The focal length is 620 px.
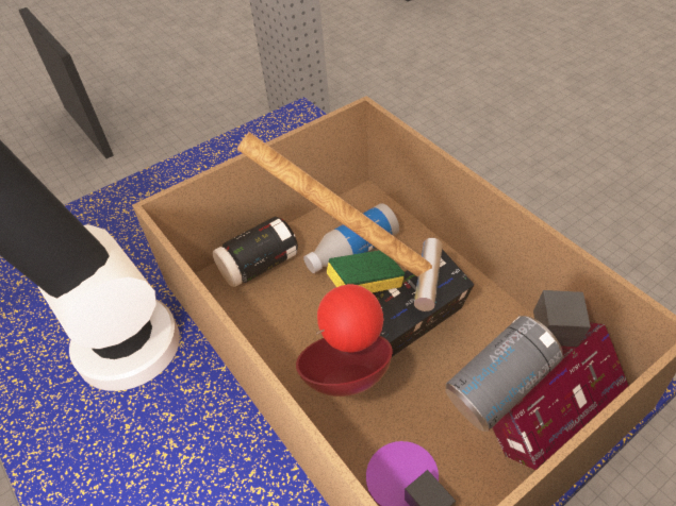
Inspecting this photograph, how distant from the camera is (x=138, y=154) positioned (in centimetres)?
233.0

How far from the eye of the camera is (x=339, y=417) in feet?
2.64

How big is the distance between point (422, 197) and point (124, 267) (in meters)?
0.46

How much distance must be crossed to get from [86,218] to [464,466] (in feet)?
2.48

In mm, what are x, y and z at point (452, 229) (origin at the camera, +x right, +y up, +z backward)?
(180, 37, -958)

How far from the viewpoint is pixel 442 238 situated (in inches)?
39.35

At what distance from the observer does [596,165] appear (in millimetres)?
2120

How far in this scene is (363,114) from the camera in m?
1.01

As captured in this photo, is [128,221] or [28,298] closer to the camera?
[28,298]

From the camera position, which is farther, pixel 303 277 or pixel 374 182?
pixel 374 182

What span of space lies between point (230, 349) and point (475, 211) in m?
0.39

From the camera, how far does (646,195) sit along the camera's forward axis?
6.570 feet

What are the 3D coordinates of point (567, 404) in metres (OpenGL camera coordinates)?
(0.269, -0.178, -0.710)

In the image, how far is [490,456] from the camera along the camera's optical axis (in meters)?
0.75

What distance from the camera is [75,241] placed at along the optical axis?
2.338ft

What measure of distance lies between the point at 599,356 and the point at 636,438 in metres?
0.88

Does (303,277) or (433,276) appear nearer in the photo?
(433,276)

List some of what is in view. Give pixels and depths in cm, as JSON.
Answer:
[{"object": "block", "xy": [563, 316], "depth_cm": 68.7}, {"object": "bowl", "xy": [343, 367], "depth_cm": 76.7}, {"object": "box", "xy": [563, 400], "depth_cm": 70.7}, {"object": "bottle", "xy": [349, 240], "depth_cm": 94.5}]
